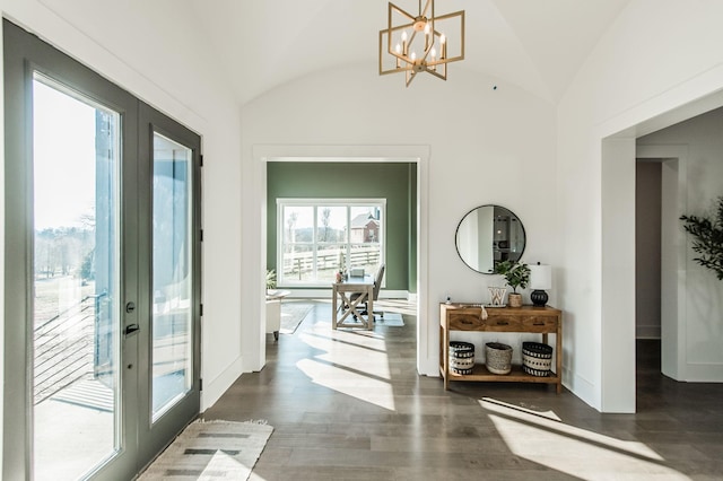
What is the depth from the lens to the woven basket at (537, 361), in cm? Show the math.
Edge pixels: (537, 342), (537, 376)
Physical size across the line of sight ≈ 33.5 cm
Apparent size = 376 − 342 = 34 px
Focal length ≈ 360 px
Distance from the camera = focal length × physical size ÷ apparent size = 360 × 33.5 ÷ 34 = 354.7 cm
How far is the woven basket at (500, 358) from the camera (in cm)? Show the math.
Edge pixels: (498, 342), (498, 375)
Physical size across the line of sight ≈ 32.4 cm
Apparent size = 375 − 342 = 33 px
Distance from the camera = focal length × physical size ÷ apparent size = 360 × 32.4 ÷ 33 = 353.5 cm
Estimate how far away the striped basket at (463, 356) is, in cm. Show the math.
Edge pixels: (461, 341), (461, 375)
Physical size across the line of sight ≈ 33.4 cm
Apparent size = 375 − 341 = 34 px
Distance from the camera = focal length × physical size ÷ apparent size = 360 × 33.4 ÷ 34 = 353.6 cm
